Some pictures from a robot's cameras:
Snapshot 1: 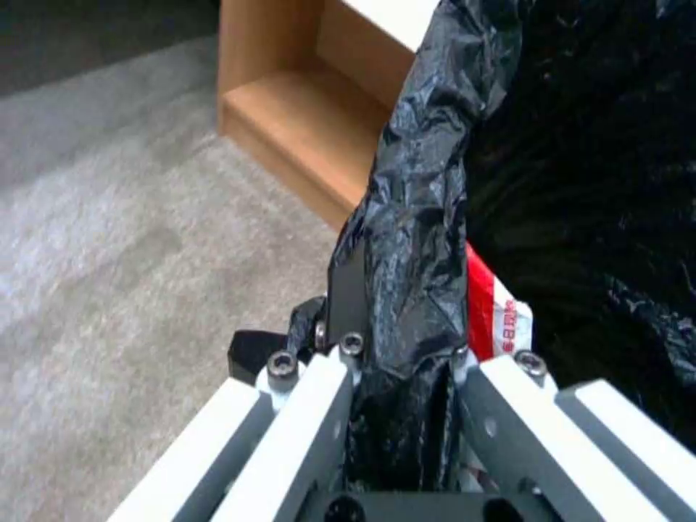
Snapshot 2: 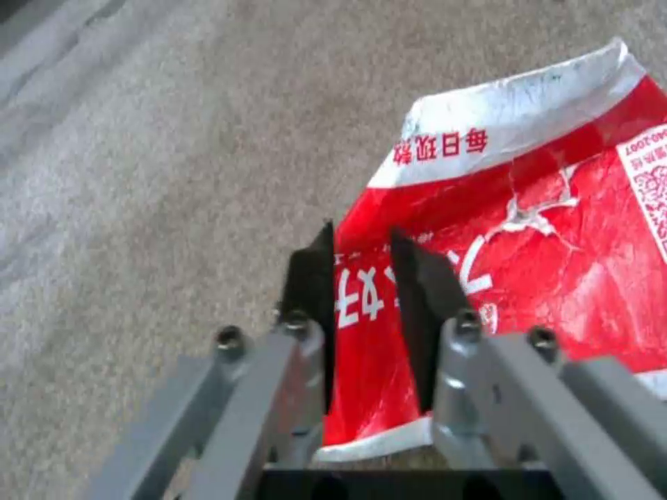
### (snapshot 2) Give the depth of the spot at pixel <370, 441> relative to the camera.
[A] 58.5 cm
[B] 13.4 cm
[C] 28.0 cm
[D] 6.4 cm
[B] 13.4 cm

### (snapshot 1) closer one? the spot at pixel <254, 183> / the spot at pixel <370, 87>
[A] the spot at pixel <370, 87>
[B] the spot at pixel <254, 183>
[B] the spot at pixel <254, 183>

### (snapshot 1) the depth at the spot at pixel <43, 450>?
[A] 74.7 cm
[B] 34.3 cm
[B] 34.3 cm

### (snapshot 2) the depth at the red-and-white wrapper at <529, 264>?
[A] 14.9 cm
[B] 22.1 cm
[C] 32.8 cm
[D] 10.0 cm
[A] 14.9 cm

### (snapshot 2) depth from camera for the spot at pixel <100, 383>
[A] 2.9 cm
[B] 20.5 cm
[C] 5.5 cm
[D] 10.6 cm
[B] 20.5 cm

